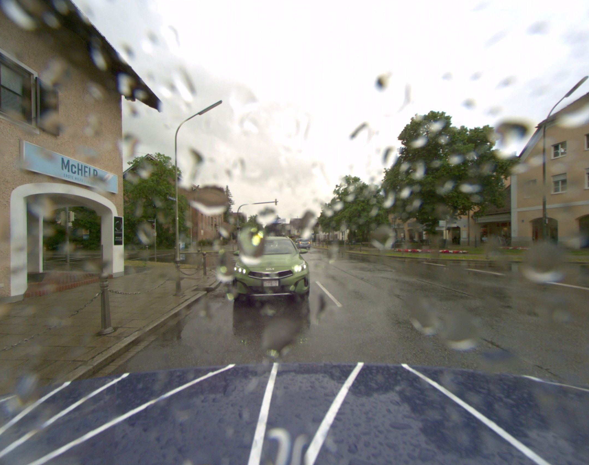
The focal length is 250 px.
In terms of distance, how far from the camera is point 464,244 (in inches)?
1323

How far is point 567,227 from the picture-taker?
75.6ft

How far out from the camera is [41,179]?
5.44 m

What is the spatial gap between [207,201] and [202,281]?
43979 mm

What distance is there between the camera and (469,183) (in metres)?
23.4

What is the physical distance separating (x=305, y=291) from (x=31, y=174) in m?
6.67

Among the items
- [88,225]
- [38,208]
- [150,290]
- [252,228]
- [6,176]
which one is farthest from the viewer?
[252,228]

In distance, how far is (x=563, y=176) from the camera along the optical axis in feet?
76.9

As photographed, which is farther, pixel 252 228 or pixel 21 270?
pixel 252 228

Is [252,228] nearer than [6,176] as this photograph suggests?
No

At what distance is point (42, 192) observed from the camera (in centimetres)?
553

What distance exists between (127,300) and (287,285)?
160 inches

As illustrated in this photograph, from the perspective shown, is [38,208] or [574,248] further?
[574,248]

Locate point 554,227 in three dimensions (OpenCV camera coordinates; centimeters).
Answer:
(2507, -41, 2630)

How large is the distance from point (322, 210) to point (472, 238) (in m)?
34.7

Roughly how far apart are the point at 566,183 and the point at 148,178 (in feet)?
133

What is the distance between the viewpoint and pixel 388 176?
93.4 feet

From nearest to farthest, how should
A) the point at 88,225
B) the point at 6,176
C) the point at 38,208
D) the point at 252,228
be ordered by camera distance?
the point at 6,176 < the point at 38,208 < the point at 88,225 < the point at 252,228

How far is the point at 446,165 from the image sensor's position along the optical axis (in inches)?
843

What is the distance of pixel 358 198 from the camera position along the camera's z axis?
42781mm

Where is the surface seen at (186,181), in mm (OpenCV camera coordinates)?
(-18744, -8793, 41745)

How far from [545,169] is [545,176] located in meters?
0.62

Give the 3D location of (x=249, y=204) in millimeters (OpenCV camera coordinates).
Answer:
(-6275, -3795, 33554)
